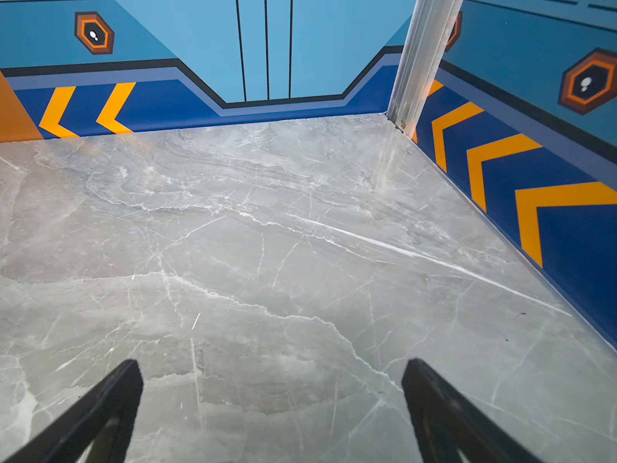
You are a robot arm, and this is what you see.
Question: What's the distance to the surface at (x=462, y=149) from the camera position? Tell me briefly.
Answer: From the viewpoint of this photo, the surface at (x=462, y=149) is 382 millimetres away.

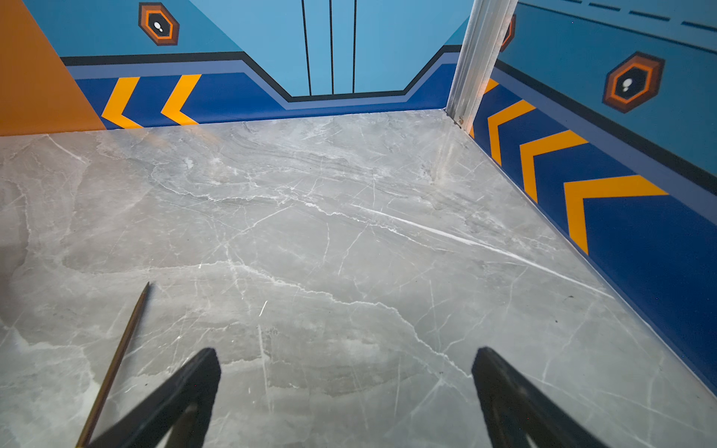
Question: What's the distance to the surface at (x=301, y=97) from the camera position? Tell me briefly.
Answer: From the viewpoint of this photo, the surface at (x=301, y=97) is 416 millimetres away.

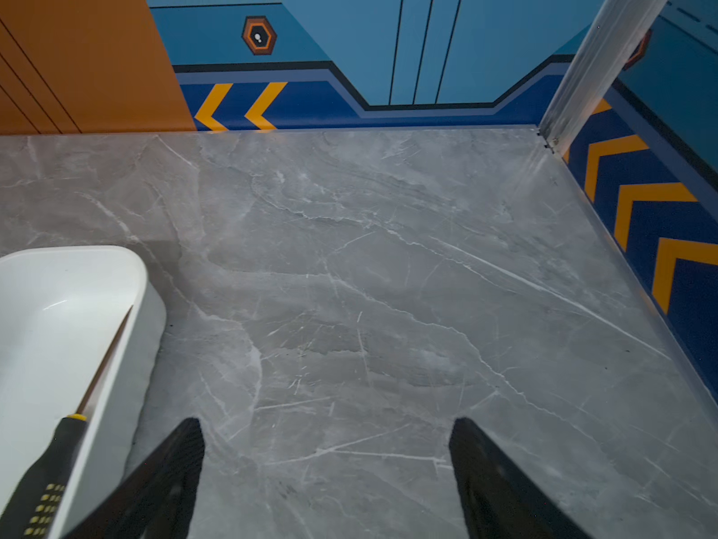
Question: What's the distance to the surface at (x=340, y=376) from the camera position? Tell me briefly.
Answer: From the viewpoint of this photo, the surface at (x=340, y=376) is 269 millimetres away.

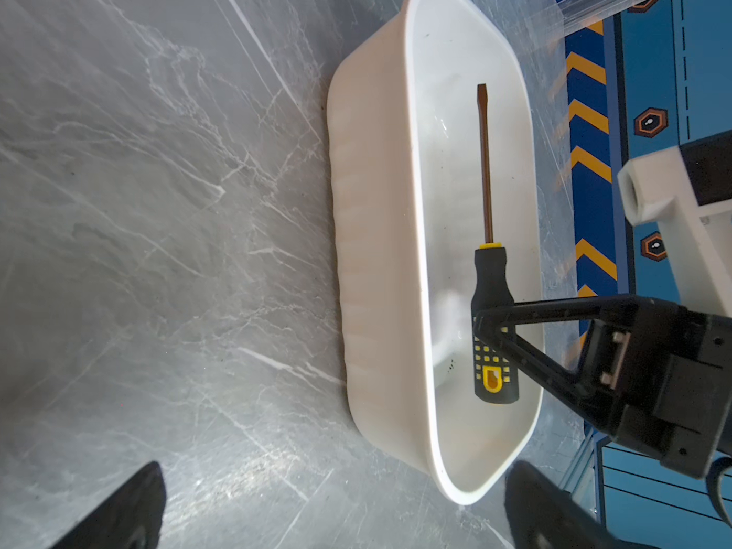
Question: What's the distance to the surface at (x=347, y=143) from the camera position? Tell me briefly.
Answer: From the viewpoint of this photo, the surface at (x=347, y=143) is 182 millimetres away.

